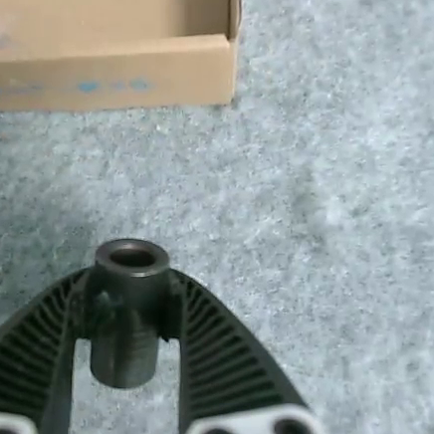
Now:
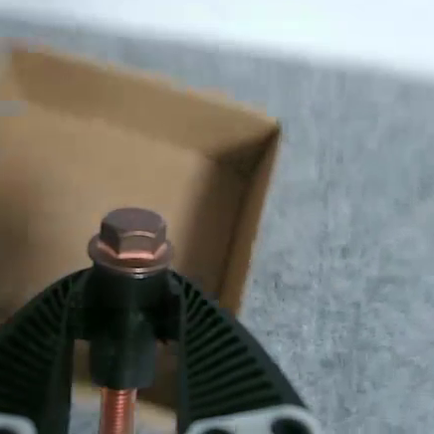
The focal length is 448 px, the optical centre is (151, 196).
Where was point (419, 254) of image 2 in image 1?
out of view
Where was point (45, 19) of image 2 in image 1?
out of view
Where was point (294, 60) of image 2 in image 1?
out of view
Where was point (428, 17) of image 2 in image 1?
out of view
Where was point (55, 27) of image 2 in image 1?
out of view
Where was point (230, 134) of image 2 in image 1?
out of view
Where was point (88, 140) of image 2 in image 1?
out of view
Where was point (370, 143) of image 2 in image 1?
out of view
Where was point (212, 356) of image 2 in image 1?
on the gripper
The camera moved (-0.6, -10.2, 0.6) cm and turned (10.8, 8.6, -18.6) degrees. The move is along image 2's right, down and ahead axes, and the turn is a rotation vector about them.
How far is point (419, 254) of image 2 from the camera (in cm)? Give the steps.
In image 1: out of view, so can't triangulate
Depth ≈ 24.8 cm
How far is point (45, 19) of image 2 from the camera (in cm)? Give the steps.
In image 1: out of view, so can't triangulate
Depth ≈ 31.4 cm
